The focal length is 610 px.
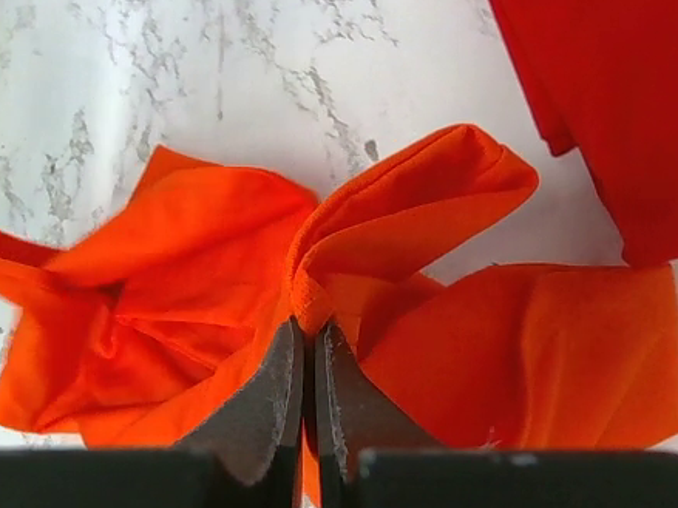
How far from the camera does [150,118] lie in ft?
1.42

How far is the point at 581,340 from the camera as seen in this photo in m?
0.24

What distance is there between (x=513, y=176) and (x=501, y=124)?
4.47 inches

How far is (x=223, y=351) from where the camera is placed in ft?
1.13

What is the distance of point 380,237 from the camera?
16.7 cm

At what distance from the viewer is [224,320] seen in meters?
0.34

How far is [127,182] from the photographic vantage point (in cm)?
43.2

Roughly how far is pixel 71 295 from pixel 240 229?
0.374 feet

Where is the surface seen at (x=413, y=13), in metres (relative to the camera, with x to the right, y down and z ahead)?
(0.040, -0.131, 0.330)

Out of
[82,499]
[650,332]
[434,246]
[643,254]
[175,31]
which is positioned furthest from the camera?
[175,31]

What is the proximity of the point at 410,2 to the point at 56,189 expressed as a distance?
31.5cm

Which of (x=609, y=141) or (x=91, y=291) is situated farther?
(x=91, y=291)

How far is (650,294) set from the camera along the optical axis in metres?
0.24

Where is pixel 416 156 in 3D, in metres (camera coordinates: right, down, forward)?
(0.022, -0.028, 0.173)

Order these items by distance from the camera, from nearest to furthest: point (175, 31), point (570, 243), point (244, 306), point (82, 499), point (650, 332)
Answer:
1. point (82, 499)
2. point (650, 332)
3. point (570, 243)
4. point (244, 306)
5. point (175, 31)

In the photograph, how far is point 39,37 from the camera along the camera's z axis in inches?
21.09

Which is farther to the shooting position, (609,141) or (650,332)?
(650,332)

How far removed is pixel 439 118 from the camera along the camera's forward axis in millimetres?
310

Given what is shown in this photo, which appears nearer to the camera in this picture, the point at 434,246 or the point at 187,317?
the point at 434,246

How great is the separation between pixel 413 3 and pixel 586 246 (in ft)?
0.54

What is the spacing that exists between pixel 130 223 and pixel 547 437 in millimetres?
241

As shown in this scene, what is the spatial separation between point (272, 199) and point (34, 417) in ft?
0.68

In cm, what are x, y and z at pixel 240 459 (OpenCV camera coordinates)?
(-1.2, 2.5, 7.2)
